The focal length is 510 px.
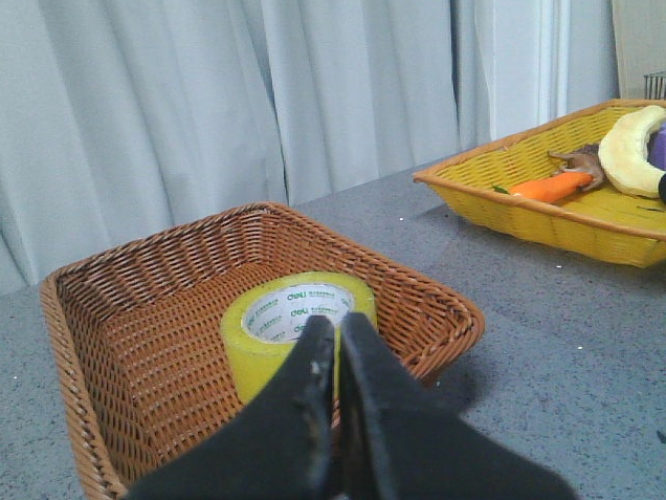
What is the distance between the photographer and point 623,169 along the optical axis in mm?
597

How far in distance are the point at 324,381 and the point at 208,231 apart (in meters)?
0.482

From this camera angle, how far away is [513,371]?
0.374 metres

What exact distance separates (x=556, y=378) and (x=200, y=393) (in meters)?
0.250

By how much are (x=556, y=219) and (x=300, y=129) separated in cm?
37.8

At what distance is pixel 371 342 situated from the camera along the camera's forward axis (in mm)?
95

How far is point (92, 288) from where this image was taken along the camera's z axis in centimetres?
48.9

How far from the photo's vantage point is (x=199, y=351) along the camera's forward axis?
0.425 m

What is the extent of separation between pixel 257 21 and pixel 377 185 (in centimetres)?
28.8

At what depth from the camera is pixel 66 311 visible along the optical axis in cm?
42.6

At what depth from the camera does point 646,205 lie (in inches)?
22.46

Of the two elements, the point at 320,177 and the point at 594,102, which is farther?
the point at 594,102

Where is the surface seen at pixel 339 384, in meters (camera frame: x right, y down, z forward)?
(0.001, 0.026, 0.103)

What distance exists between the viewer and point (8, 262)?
1.954 feet

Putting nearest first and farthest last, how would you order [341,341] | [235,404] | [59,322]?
[341,341], [235,404], [59,322]

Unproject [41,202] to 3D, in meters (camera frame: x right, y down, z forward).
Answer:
(-0.330, -0.054, 0.587)

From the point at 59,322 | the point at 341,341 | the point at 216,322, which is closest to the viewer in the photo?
the point at 341,341

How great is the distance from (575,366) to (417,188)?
1.380ft

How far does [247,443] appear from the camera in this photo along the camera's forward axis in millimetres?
63

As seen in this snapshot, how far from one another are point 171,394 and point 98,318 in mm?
152

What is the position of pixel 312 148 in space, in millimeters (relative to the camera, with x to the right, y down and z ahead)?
(-29, -147, 739)

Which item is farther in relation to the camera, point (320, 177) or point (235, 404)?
point (320, 177)

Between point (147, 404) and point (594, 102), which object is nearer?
point (147, 404)
